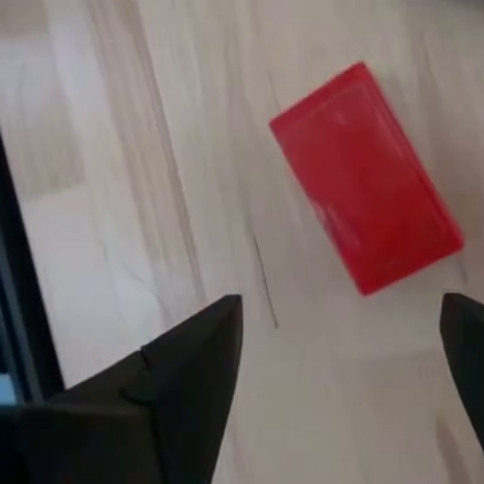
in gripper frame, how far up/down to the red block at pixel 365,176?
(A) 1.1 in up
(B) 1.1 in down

(A) 1.1 in up

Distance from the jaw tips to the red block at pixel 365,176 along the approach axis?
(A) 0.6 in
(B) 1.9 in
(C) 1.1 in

(C) 1.1 in

